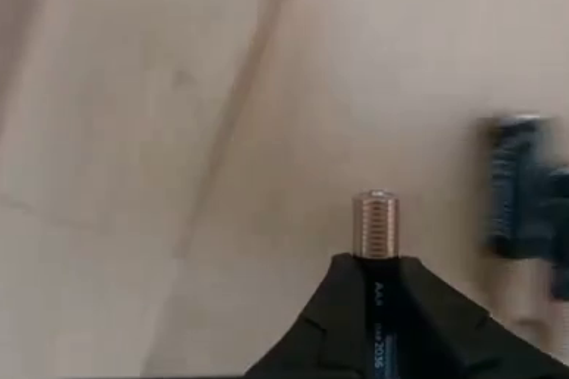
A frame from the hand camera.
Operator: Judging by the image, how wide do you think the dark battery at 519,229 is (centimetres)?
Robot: about 1.2 cm
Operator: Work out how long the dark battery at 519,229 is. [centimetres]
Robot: about 3.4 cm
